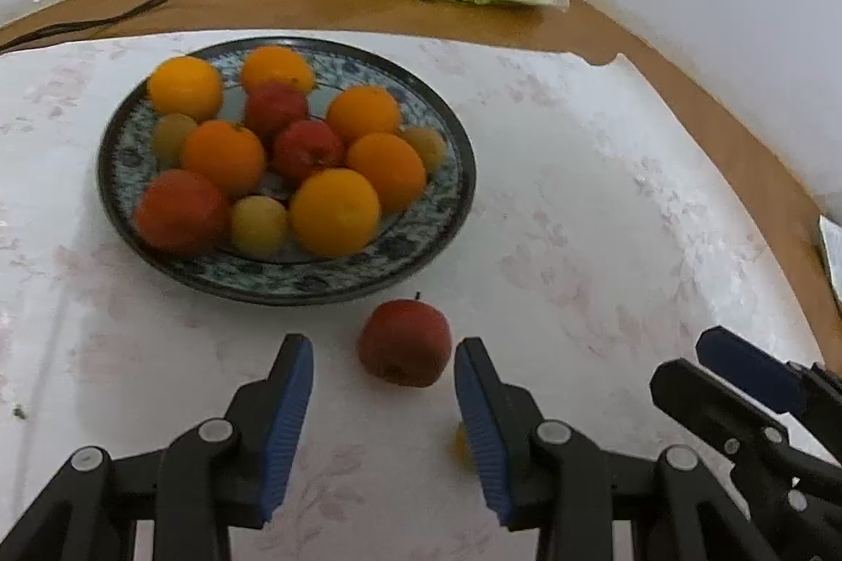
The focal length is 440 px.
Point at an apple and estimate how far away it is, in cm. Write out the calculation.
Position in the image: (404, 342)
Edges: (385, 381), (427, 303)
Size in pixels = √((427 - 385)² + (381 - 303)²) = 89 px
True size ≈ 3.0 cm
Distance = focal length · true size / size in pixels = 440 · 3.0 / 89 = 14.8 cm
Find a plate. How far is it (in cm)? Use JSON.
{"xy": [435, 240], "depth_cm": 17.5}
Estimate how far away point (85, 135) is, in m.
0.19
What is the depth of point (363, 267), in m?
0.17
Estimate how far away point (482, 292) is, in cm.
18.4
